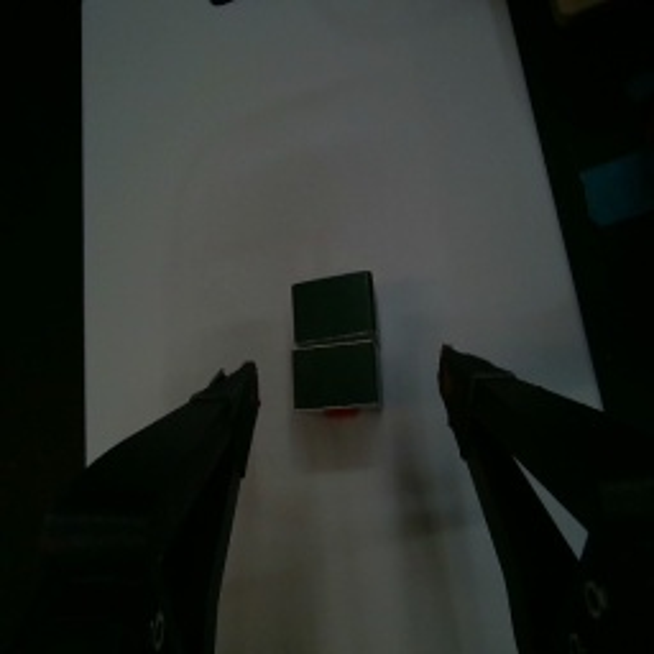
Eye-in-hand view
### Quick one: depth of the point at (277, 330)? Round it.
0.21 metres

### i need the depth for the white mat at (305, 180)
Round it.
0.22 metres

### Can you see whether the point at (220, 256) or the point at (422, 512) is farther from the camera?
the point at (220, 256)

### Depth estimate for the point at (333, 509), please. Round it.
0.19 metres

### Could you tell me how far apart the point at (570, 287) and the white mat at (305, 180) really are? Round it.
0.14 metres

